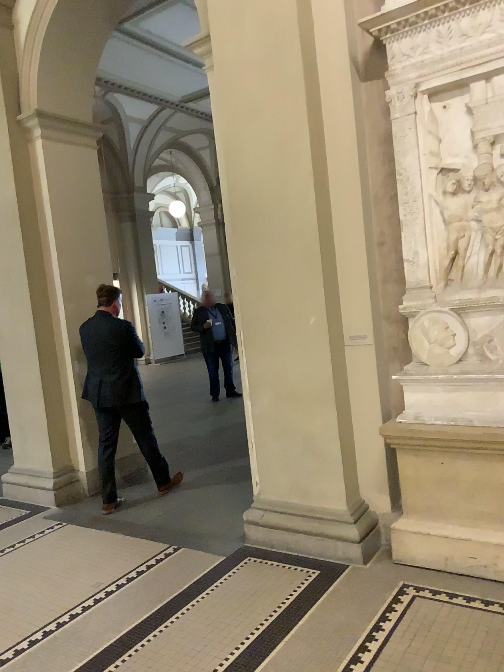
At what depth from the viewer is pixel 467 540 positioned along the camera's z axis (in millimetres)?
2824

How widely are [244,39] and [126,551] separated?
3.18m

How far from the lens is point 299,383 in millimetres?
3283

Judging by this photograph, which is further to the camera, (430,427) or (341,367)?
(341,367)

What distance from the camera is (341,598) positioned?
8.96 feet

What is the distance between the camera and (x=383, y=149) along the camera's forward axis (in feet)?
10.5

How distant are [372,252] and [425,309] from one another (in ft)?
1.62

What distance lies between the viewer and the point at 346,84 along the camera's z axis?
3135mm

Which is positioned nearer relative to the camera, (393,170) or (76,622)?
(76,622)

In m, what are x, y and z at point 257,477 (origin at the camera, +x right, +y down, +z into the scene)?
(0.03, 0.91, 3.54)

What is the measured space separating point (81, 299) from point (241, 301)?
2041mm

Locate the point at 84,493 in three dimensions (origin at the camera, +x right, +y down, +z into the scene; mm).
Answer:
(-1429, 1348, 4730)

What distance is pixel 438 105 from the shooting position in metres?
2.87

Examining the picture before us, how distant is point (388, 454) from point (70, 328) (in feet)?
9.44

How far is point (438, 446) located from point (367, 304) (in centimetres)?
89

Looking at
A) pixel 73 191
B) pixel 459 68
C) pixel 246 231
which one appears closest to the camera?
pixel 459 68

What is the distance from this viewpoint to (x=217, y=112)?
3383mm

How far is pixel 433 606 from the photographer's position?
2594 millimetres

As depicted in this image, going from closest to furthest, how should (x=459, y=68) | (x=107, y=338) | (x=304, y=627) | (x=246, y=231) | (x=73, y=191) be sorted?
(x=304, y=627), (x=459, y=68), (x=246, y=231), (x=107, y=338), (x=73, y=191)

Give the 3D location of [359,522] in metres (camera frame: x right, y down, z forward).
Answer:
(0.61, 1.07, 3.18)

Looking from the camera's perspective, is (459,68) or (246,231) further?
(246,231)

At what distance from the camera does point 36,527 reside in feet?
13.4

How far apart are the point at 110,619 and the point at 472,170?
289cm
